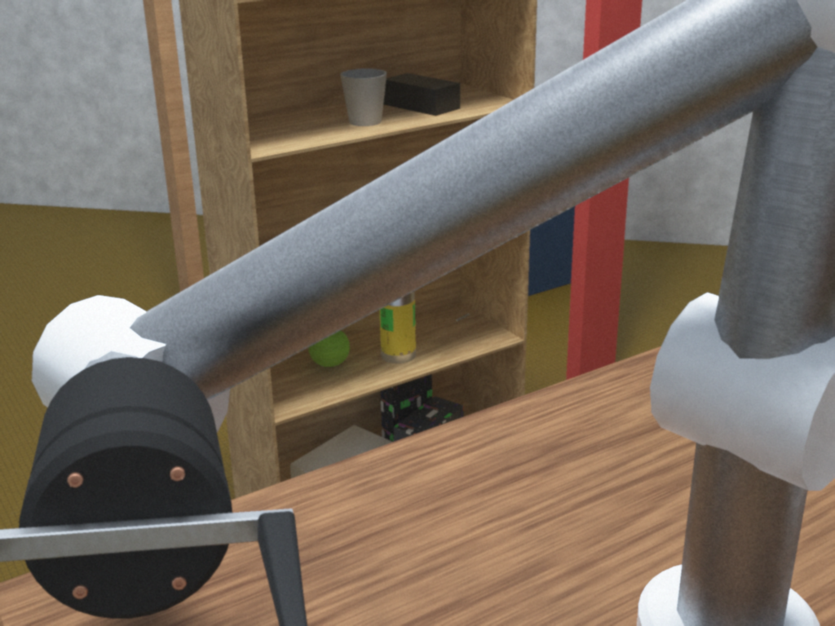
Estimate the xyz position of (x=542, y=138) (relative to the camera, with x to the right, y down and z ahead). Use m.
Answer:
(0.051, -0.071, 0.415)

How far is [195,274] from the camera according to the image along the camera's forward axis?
8.654 ft

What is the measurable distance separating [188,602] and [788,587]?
0.32 meters

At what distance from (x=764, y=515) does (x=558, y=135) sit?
0.644ft

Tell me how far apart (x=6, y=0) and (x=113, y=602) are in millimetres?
3639

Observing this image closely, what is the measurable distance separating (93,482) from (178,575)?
4.8 cm

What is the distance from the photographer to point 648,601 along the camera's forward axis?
1.727 feet

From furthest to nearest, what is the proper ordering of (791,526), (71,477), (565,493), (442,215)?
1. (565,493)
2. (791,526)
3. (442,215)
4. (71,477)

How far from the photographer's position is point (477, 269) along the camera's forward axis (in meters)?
1.91

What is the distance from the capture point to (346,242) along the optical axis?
444 mm

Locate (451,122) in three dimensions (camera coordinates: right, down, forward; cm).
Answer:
(5.2, -29.5, 158.4)

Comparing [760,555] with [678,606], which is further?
[678,606]

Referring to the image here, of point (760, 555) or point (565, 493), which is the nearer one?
point (760, 555)

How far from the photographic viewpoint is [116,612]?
1.206 ft

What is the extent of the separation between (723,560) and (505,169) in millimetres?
212

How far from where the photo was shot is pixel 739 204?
432mm

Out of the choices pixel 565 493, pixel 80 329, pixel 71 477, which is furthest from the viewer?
pixel 565 493

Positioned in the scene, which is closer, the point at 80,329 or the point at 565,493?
the point at 80,329

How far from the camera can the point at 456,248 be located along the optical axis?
1.437 ft

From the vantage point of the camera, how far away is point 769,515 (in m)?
0.46

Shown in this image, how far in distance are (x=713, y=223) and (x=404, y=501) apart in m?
2.90

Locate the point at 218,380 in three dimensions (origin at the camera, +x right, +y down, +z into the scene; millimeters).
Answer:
(-94, 32, 480)

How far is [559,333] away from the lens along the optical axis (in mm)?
2825
